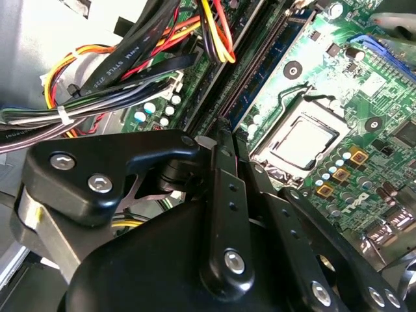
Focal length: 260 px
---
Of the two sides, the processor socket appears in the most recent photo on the right.
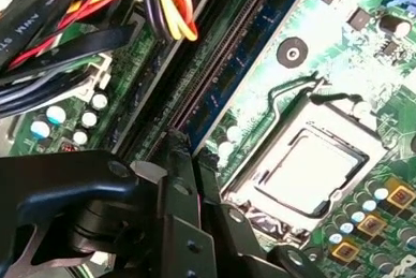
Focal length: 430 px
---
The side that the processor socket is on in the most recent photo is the right.
